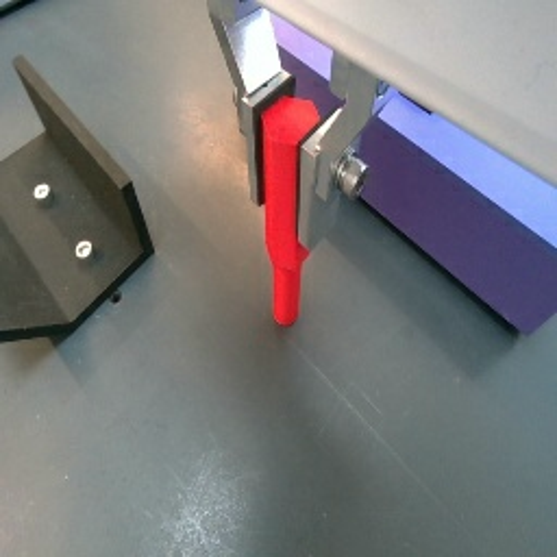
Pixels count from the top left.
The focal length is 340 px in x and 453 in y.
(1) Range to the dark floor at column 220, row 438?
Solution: 17.2 cm
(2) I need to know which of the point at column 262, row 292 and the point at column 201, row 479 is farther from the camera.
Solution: the point at column 262, row 292
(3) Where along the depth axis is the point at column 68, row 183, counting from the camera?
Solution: 22.8 cm
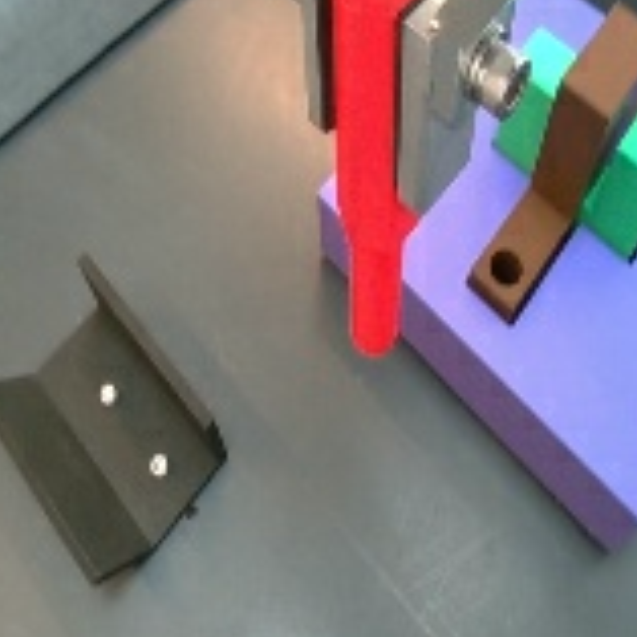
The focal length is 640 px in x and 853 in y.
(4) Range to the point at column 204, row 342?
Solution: 41.9 cm
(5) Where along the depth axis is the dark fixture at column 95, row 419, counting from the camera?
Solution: 39.6 cm
